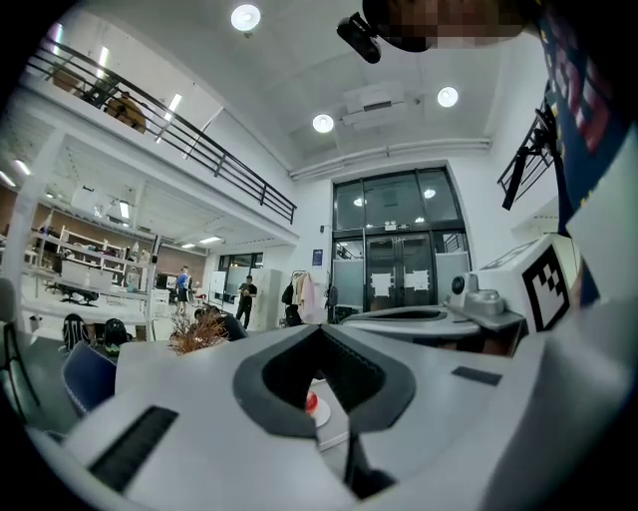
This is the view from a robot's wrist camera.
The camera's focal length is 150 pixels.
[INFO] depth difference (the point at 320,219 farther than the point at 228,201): 179 cm
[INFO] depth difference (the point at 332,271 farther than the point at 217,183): 186 cm
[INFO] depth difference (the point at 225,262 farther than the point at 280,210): 185 cm
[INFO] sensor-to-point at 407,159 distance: 349 cm
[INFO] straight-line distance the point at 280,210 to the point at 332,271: 235 cm
